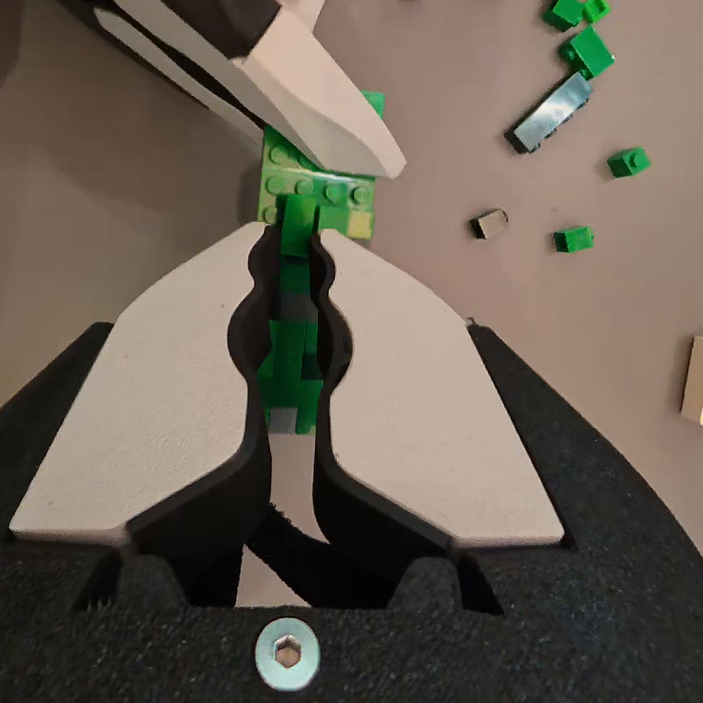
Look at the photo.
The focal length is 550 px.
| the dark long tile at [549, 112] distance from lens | 19.6 cm. |
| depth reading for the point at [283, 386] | 15.4 cm. |
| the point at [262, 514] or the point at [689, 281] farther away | The point at [689, 281]. |
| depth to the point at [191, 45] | 10.7 cm. |
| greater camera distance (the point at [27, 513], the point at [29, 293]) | The point at [29, 293]. |
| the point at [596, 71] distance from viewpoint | 19.6 cm. |
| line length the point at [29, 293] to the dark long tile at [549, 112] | 19.9 cm. |
